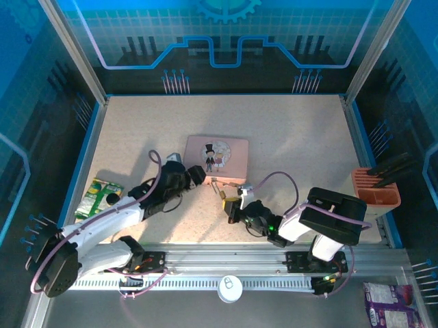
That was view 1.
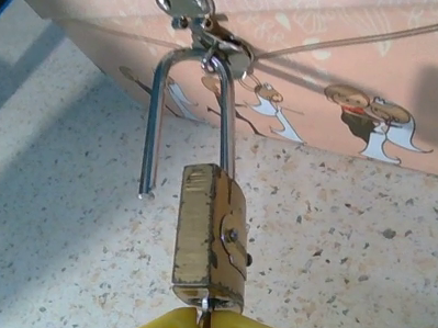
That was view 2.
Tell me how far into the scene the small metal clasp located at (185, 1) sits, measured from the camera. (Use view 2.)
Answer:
0.118 meters
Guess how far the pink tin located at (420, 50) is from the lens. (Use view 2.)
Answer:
0.095 meters
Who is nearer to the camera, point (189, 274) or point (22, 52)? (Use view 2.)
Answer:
point (189, 274)
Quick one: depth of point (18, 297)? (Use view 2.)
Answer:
0.209 meters
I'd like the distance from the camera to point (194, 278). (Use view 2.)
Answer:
0.084 meters
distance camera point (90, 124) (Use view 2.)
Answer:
0.268 meters
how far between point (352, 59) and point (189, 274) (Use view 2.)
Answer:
0.067 meters
